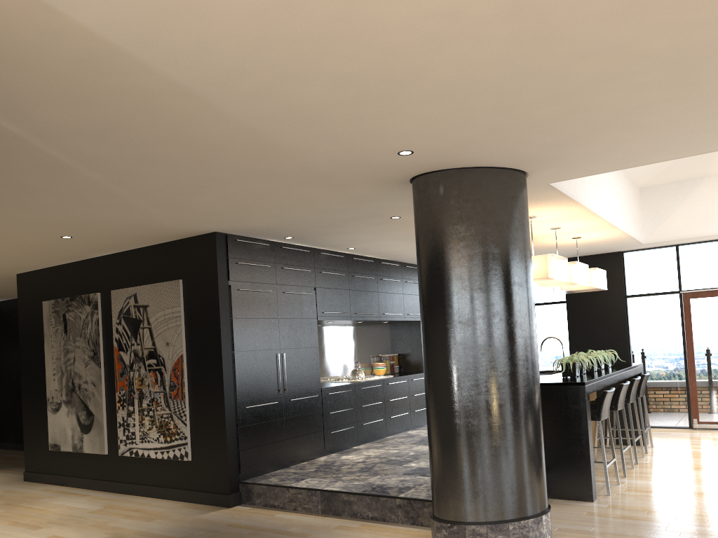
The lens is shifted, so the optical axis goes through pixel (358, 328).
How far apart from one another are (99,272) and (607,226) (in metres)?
5.95

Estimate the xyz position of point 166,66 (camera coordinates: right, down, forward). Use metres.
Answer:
(-0.81, -1.10, 2.61)

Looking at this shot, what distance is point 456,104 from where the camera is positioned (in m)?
3.23

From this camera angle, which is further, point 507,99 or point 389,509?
point 389,509

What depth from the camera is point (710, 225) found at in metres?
8.47

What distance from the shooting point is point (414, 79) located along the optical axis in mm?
2886

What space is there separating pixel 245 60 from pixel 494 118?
1.50 meters

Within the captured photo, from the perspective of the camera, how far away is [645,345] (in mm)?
9491

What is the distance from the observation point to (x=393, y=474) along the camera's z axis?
241 inches

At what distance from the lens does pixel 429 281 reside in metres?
4.49

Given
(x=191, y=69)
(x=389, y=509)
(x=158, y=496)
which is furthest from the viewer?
(x=158, y=496)

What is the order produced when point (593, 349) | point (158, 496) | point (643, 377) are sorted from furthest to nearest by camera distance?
point (593, 349) > point (643, 377) > point (158, 496)

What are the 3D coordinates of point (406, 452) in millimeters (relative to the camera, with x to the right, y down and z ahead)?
(560, 1469, 7329)

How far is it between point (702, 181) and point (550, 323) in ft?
9.99

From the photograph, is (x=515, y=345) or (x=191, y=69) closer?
(x=191, y=69)

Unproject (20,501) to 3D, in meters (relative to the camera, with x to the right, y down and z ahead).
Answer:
(-3.79, 1.94, 6.93)

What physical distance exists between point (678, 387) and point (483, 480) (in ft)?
20.5

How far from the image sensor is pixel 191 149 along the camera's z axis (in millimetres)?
3680

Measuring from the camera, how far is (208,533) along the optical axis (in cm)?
525

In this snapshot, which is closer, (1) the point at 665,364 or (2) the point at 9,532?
(2) the point at 9,532

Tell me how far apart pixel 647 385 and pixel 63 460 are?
831 centimetres

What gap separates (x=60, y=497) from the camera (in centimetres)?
699

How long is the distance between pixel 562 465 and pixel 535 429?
4.51 ft
